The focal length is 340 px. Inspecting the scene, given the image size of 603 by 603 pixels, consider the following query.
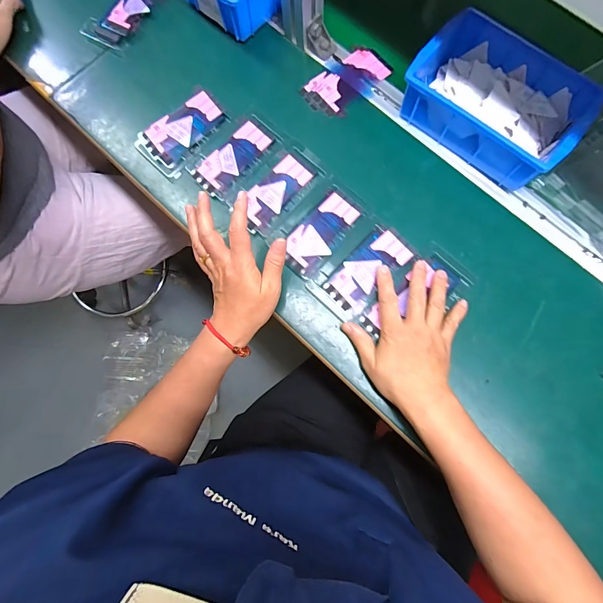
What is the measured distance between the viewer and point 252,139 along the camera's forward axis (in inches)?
18.04

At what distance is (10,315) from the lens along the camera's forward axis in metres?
1.233

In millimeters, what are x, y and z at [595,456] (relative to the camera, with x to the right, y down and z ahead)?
(325, 172, 381)

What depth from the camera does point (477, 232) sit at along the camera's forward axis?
1.437ft

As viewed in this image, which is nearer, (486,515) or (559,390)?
(486,515)

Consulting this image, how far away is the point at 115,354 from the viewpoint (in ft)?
3.495

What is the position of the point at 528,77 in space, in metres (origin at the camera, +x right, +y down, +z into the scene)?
(0.287, -0.283, 0.435)

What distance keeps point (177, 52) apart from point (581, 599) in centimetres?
74.5

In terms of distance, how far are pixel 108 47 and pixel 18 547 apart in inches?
23.81

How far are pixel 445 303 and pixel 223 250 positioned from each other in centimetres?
26.1

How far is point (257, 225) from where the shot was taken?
0.436m

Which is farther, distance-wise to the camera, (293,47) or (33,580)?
(293,47)

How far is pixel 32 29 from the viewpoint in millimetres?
526

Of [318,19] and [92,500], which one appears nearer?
[92,500]

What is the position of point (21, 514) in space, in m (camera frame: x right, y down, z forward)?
(-0.147, 0.112, 0.181)

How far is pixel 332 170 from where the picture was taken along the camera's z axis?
17.81 inches

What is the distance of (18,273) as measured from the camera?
0.598 meters

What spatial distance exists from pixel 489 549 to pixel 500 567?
15 millimetres

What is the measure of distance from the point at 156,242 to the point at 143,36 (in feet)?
1.104

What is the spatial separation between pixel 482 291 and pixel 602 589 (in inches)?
11.27

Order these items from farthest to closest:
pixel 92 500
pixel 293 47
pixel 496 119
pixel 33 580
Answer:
pixel 293 47
pixel 496 119
pixel 92 500
pixel 33 580

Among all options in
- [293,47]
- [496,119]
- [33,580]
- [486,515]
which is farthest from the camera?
[293,47]

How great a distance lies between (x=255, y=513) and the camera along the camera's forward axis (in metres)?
0.243
